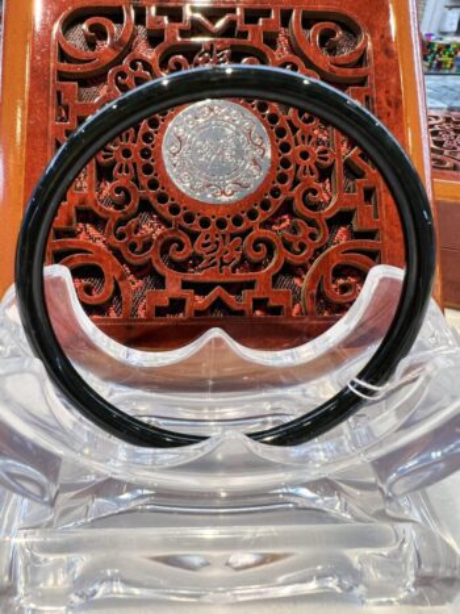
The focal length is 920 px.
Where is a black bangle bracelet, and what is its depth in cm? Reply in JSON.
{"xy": [193, 94], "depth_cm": 14.7}
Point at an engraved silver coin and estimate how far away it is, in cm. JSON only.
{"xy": [216, 151], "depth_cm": 22.5}
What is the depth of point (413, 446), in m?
0.153
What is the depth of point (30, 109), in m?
0.222
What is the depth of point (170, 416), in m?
0.198
